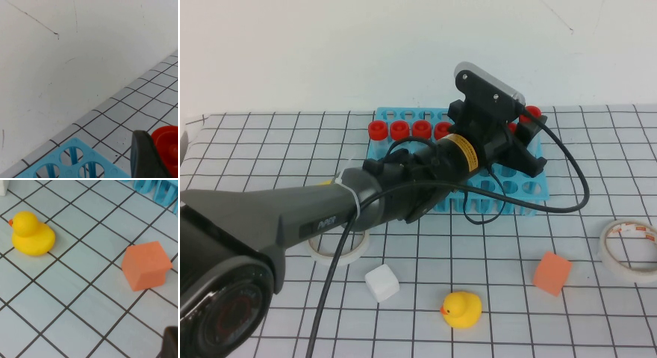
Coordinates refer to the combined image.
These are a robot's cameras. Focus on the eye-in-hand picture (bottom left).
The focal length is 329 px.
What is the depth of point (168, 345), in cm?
10.5
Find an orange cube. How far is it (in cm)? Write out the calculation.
Position in the image: (146, 265)
Edge pixels: (123, 271), (169, 259)
Size in pixels = sqrt((169 - 123)^2 + (271 - 259)^2) = 48 px
Physical size ≈ 5.0 cm
Distance = focal length * physical size / size in pixels = 329 * 5.0 / 48 = 34.3 cm
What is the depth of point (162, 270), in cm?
33.4
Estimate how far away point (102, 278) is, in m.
0.36
